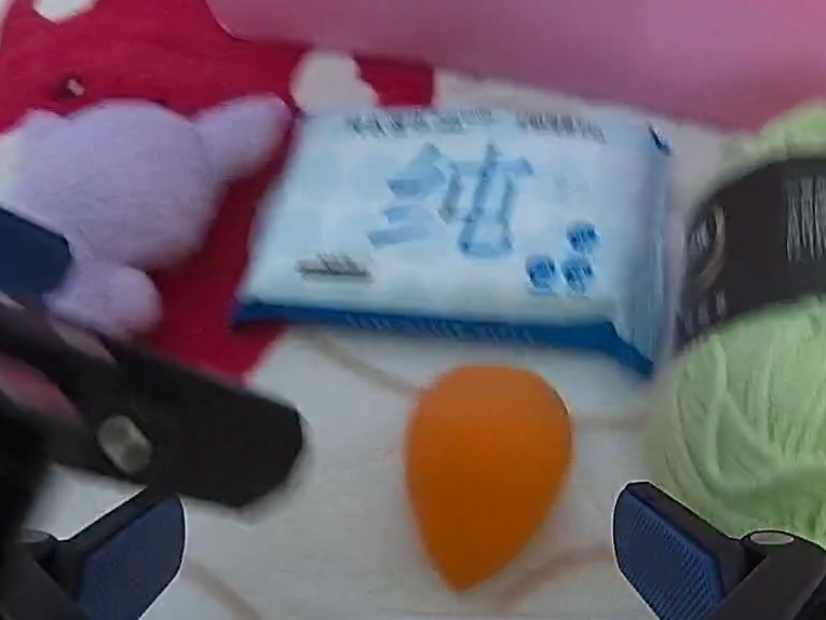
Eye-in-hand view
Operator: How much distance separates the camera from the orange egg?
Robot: 0.177 metres
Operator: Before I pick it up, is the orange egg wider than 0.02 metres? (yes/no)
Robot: yes
